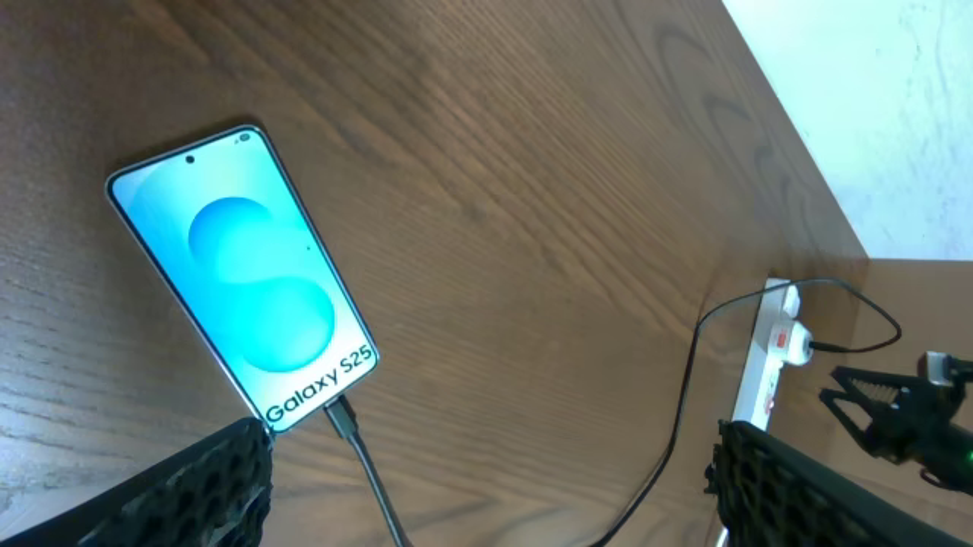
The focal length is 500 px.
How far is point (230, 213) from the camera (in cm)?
23.1
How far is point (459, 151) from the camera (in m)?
0.32
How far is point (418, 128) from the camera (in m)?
0.30
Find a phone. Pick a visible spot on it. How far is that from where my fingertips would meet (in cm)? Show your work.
Where the fingertips would meet: pixel (485, 449), depth: about 9.5 cm
Phone: pixel (207, 204), depth: about 22.4 cm
Forward = object depth - fingertip depth = 22.4 - 9.5 = 12.9 cm
Right of the fingertips: about -12.8 cm
Down from the fingertips: about -6.6 cm
Straight-line distance = sqrt(forward^2 + right^2 + down^2) = sqrt(12.9^2 + (-12.8)^2 + (-6.6)^2) = 19.3 cm
